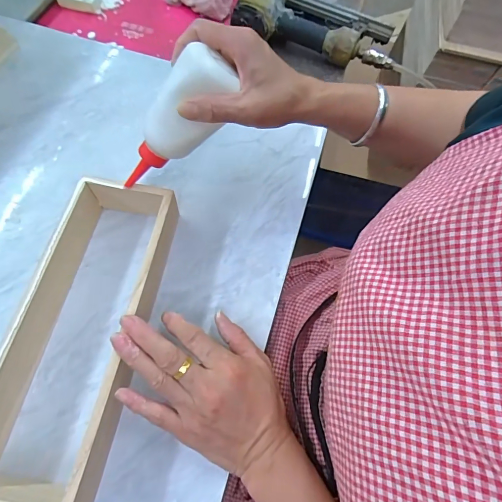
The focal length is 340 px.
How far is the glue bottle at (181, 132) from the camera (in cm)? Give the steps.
Edge pixels: (202, 43), (127, 188)
Actual size ≈ 15.1 cm
Apparent size = sqrt((202 - 127)^2 + (188 - 43)^2) = 163 px
Distance = focal length * actual size / apparent size = 340 * 15.1 / 163 = 31.5 cm
